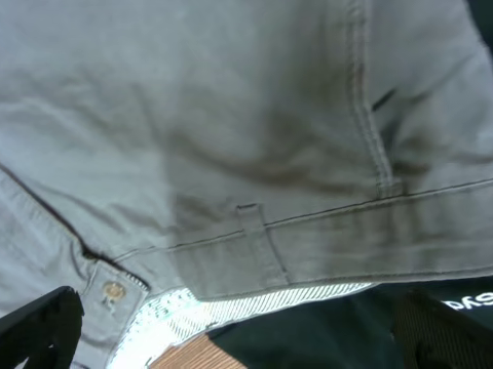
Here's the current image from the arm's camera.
Prompt: Tell me whether the waistband at [323, 246] sits left of the fingers. (Y/N)
Response: N

Prompt: Still short of the waistband at [323, 246] after the jaws advance 5cm straight ahead? (Y/N)
Response: Y

